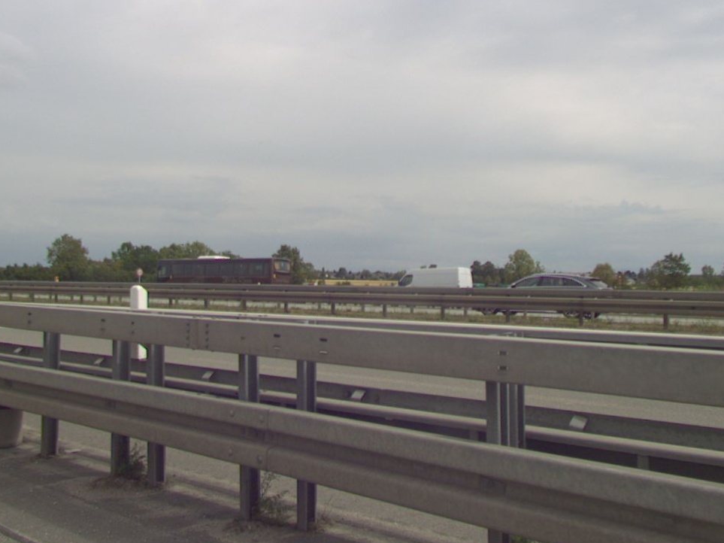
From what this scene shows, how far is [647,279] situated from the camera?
23.3 meters

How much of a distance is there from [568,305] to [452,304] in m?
3.27

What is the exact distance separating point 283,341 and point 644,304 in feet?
28.4

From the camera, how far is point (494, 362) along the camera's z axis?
480 inches

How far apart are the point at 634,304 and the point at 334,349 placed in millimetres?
8144

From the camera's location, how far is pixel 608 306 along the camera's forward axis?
1861 centimetres

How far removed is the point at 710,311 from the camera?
17261 mm

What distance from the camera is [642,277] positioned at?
2351 cm

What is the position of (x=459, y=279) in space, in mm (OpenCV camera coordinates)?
(5934, 449, 46207)

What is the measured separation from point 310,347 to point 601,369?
18.0 ft

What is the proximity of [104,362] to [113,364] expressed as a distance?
44 cm

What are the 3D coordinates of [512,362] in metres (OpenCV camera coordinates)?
(2.37, 1.40, 12.04)

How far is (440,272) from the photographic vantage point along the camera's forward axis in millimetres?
46994

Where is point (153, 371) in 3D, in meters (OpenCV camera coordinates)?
(-3.06, 1.44, 10.92)

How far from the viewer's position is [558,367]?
38.3 ft

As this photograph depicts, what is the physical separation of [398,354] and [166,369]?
415 cm

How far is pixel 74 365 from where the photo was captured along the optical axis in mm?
11598

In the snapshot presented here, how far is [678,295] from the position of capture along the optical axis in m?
17.9
